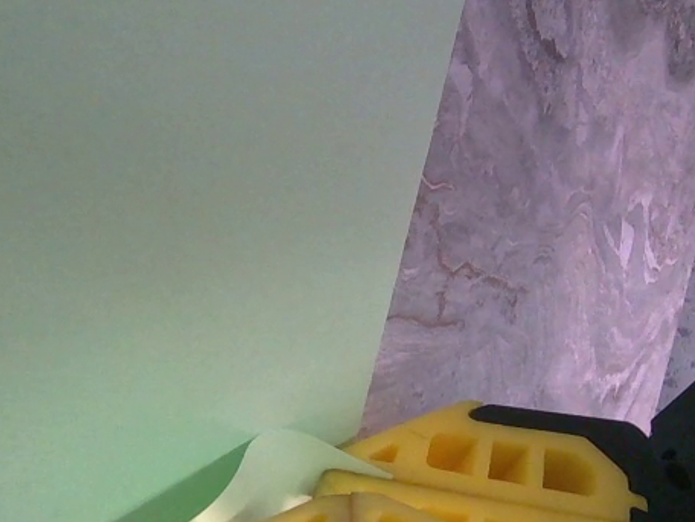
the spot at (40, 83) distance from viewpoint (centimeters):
7.4
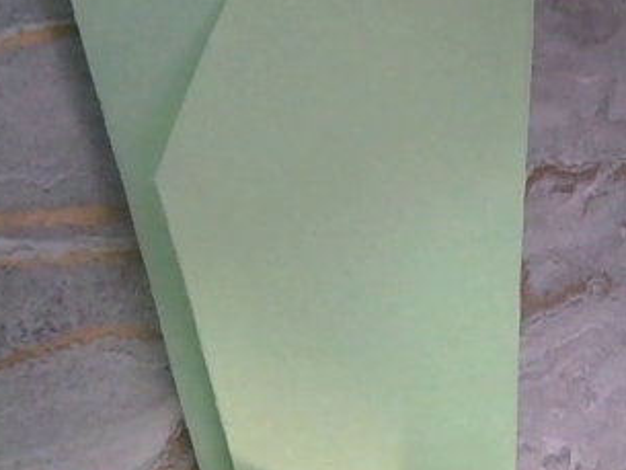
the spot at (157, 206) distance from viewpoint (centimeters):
8.4
